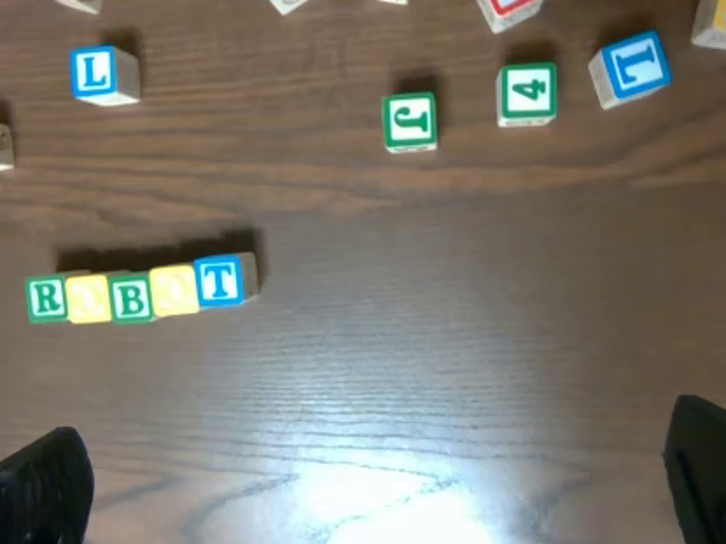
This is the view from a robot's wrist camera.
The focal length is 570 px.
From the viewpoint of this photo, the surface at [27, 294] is 16.1 in away.
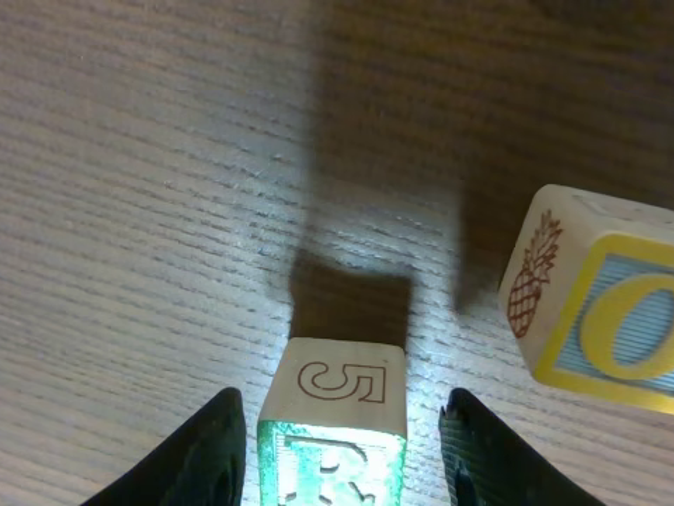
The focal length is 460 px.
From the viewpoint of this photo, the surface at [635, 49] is 3.3 in away.
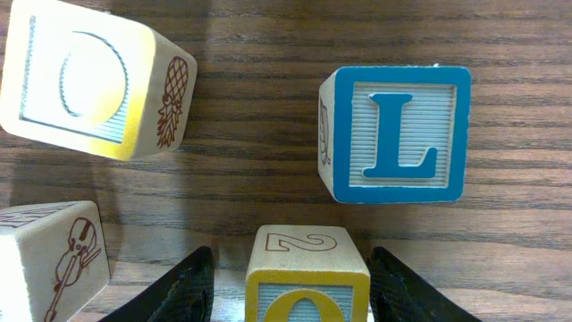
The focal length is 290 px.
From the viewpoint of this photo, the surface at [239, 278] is 3.9 in away.
